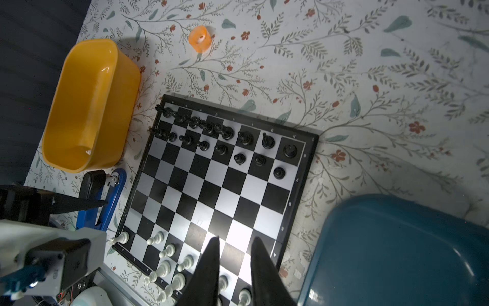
in-hand camera vertical offset from the tool axis to the white chessman @ (163, 269):
7.2 inches down
the white chessman @ (163, 269) horizontal side vs hand:
Left
the board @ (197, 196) horizontal offset from tool tip:
2.3 inches left
